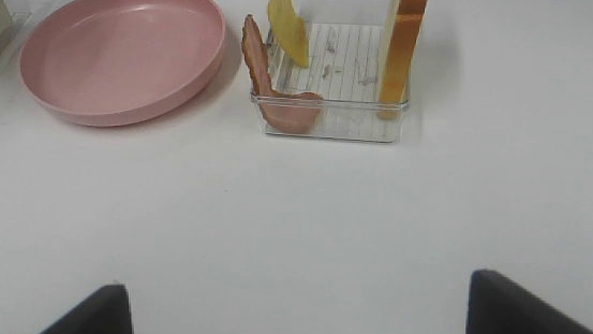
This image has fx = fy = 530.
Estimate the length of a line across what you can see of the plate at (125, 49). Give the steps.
Actual span ~ 20.0 cm
Edge pixels: (20, 75), (227, 37)
Span in the image = sqrt((227 - 20)**2 + (75 - 37)**2) = 210 px
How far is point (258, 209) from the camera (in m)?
0.435
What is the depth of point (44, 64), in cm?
54.8
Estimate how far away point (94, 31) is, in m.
0.591
